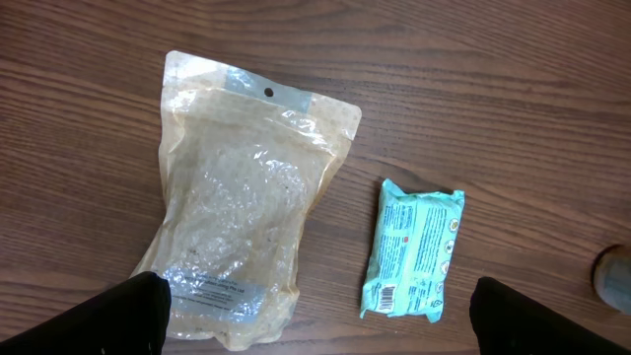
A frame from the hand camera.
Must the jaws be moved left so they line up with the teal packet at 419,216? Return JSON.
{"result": false}
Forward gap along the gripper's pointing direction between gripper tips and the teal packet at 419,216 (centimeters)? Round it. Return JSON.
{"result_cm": 16}
